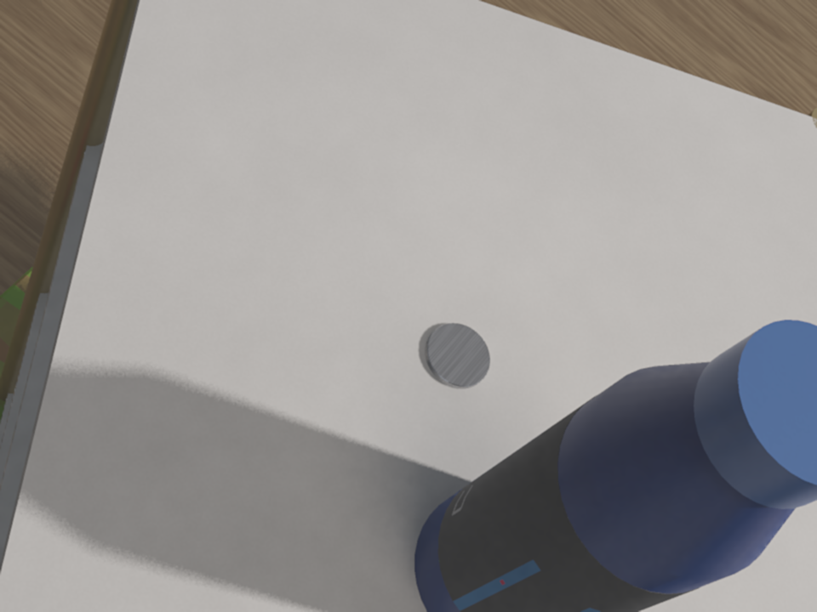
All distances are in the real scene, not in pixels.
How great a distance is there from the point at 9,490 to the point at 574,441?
0.237 meters

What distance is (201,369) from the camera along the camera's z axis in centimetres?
31.1

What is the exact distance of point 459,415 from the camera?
333 millimetres

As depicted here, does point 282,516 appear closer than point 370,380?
Yes

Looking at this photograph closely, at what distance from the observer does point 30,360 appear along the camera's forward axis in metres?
0.575

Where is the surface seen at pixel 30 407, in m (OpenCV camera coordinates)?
(-0.128, 0.034, 0.428)

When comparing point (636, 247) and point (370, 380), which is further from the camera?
point (636, 247)

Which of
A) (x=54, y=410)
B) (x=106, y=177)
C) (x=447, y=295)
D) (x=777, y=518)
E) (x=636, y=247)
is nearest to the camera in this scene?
(x=777, y=518)

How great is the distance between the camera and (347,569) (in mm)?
304

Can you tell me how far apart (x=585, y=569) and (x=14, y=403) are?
37.9 centimetres

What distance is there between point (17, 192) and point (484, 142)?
1153 millimetres

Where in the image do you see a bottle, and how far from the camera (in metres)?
[637, 489], 0.229 metres

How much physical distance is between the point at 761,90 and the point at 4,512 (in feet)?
5.731

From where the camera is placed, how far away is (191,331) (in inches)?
12.35

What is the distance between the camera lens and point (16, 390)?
0.567 metres

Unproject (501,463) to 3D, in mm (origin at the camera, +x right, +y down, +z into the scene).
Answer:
(21, 35, 285)

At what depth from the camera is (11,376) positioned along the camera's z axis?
682 mm

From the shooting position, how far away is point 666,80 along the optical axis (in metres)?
0.414
